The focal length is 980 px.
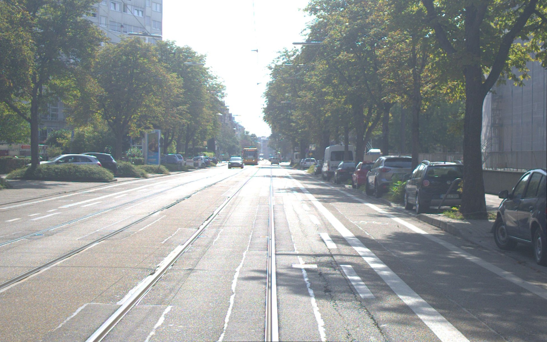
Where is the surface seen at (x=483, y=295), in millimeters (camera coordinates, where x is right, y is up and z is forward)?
(2487, -1498, 11463)

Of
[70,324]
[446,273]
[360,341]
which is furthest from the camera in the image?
[446,273]

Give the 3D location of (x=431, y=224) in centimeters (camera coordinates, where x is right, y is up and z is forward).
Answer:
(399, -140, 2437)

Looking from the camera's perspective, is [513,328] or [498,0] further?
[498,0]

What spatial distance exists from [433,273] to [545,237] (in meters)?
2.73

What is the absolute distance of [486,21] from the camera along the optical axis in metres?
23.1

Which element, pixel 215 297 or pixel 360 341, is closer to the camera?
pixel 360 341

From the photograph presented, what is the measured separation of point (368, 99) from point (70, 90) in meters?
16.1

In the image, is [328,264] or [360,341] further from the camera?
[328,264]

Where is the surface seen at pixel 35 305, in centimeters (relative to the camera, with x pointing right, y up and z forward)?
(-239, -139, 985)

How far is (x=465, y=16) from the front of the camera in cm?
2340

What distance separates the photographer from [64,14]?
52.4 meters

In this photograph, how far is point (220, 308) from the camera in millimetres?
10021

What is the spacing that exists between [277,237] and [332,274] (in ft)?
20.0

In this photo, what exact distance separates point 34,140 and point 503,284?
51.7 meters

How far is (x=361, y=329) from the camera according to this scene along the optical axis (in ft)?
29.3

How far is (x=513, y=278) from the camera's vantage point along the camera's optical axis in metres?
13.4

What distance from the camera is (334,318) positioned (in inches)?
368

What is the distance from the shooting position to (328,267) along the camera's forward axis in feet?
44.7

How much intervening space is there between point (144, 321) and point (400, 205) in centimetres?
2401

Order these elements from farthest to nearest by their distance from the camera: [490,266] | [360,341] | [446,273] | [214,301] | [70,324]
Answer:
[490,266]
[446,273]
[214,301]
[70,324]
[360,341]

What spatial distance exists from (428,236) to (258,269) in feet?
26.1

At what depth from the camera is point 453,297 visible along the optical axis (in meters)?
11.2
